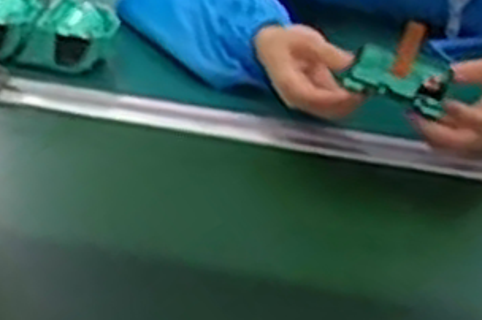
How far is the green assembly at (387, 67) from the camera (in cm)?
80.2
